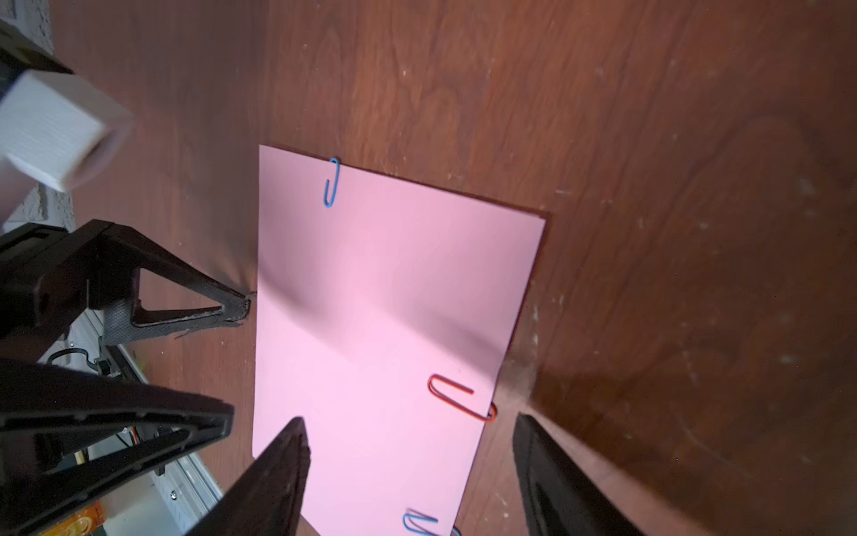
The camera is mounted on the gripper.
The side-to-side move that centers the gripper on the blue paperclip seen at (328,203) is 4.1 cm left.
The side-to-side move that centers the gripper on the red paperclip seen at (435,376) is 0.8 cm right.
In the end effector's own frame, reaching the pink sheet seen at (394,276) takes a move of 0.9 cm left, 2.7 cm up and 4.8 cm forward.
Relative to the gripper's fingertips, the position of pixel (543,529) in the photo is lower.
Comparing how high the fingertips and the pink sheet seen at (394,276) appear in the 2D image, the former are lower.
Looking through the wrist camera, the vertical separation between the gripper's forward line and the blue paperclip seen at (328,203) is 4.8 cm up.
